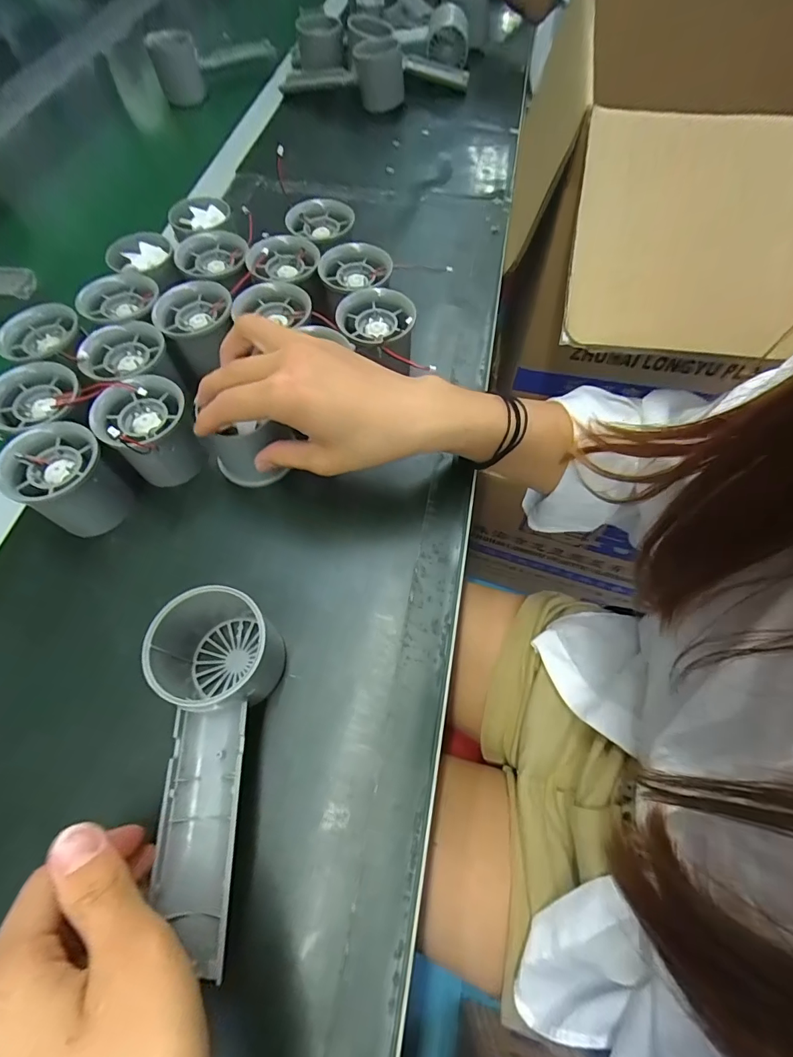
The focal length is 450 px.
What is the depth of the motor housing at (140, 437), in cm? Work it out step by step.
Opposite edges: (88, 424), (192, 424)
Actual span ≈ 6.8 cm
Apparent span = 192 - 88 = 104 px
Distance from the camera = focal length * actual span / apparent span = 450 * 6.8 / 104 = 29.4 cm
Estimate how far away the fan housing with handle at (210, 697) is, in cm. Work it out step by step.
Opposite edges: (228, 586), (160, 915)
Actual span ≈ 16.1 cm
Apparent span = sqrt((228 - 160)^2 + (915 - 586)^2) = 336 px
Distance from the camera = focal length * actual span / apparent span = 450 * 16.1 / 336 = 21.6 cm
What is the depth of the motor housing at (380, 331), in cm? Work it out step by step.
Opposite edges: (385, 288), (385, 367)
Actual span ≈ 5.6 cm
Apparent span = 367 - 288 = 79 px
Distance from the camera = focal length * actual span / apparent span = 450 * 5.6 / 79 = 31.9 cm
